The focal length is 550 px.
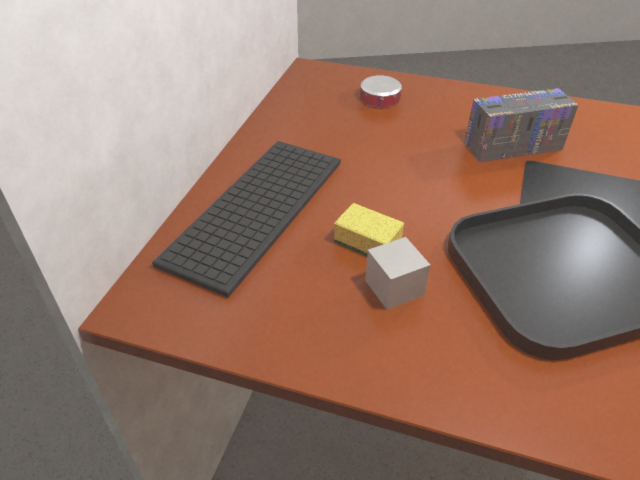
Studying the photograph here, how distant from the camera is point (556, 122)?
975mm

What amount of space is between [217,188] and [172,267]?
0.205 m

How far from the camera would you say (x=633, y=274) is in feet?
2.567

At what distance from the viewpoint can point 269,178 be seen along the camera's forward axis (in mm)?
928

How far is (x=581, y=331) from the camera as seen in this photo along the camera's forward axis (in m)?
0.708

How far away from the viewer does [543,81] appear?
292.6 centimetres

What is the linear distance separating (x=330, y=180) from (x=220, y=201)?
19.6cm

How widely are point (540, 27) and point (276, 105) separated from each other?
2631mm

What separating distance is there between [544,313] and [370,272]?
236 mm

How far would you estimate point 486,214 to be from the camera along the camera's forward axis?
847mm

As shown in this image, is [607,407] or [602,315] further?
[602,315]

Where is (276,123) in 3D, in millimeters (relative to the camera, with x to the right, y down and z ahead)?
(-86, -231, 1092)

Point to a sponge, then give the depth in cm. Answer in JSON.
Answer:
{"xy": [365, 229], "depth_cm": 79.9}

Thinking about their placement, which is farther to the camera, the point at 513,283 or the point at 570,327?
the point at 513,283

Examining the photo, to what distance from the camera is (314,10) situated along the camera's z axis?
2933mm

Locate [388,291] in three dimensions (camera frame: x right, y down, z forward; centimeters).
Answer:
(8.9, 6.7, 71.7)

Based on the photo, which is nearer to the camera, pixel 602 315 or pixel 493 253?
pixel 602 315

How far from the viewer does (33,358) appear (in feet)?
5.332

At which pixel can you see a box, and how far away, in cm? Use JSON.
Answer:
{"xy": [519, 124], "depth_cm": 95.8}
